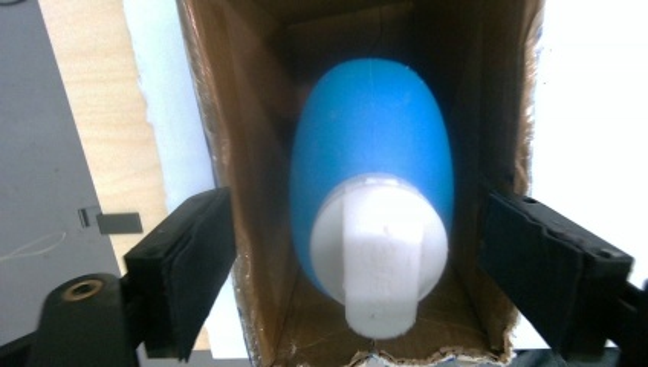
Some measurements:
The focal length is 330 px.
[INFO] gripper opening for the white cap: 3.0cm
[INFO] width across the bottle: 4.3cm
[INFO] the box or the bottle in front: the bottle
[INFO] the white cap z distance from camera: 7.1cm
